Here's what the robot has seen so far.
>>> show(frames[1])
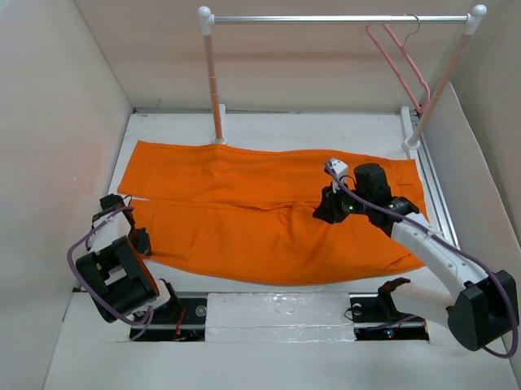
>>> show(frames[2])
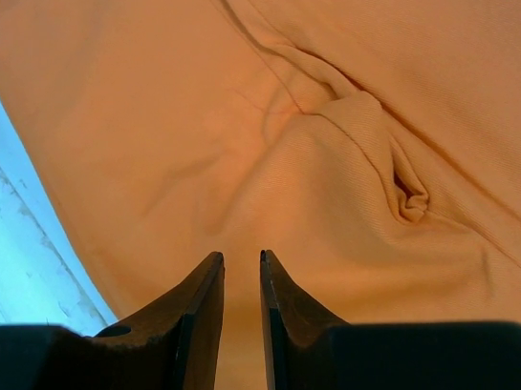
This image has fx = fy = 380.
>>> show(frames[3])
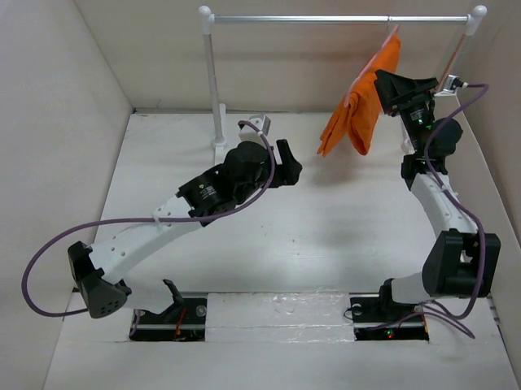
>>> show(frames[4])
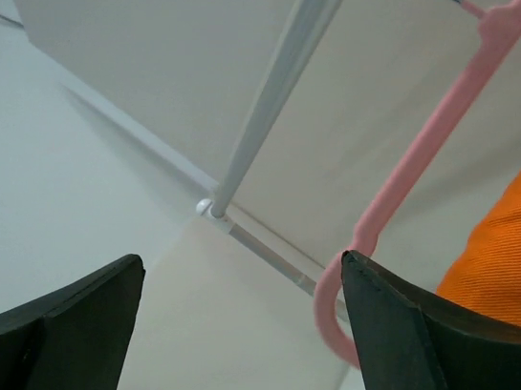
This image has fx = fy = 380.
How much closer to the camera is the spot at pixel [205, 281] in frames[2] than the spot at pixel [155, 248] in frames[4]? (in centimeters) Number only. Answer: 85
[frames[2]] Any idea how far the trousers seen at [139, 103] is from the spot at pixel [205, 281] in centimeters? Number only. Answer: 26
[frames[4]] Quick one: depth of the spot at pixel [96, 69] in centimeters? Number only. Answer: 92
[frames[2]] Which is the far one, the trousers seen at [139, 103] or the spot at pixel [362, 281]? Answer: trousers seen at [139, 103]
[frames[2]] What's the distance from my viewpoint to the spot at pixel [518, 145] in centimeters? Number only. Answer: 23
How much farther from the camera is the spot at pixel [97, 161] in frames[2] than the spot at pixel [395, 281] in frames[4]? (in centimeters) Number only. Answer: 23
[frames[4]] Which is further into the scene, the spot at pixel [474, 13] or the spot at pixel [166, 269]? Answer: spot at pixel [166, 269]
